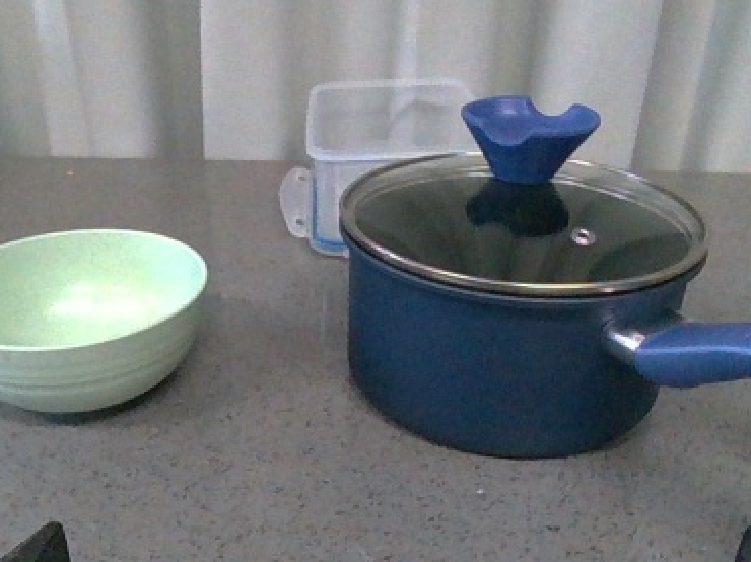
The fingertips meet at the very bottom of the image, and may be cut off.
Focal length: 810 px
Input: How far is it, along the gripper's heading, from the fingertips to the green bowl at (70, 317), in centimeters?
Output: About 32.3 cm, forward only.
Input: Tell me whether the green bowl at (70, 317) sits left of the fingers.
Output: Yes
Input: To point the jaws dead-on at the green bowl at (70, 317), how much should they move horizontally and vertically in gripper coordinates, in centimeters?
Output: Shift 14.7 cm to the left and 13.1 cm down.
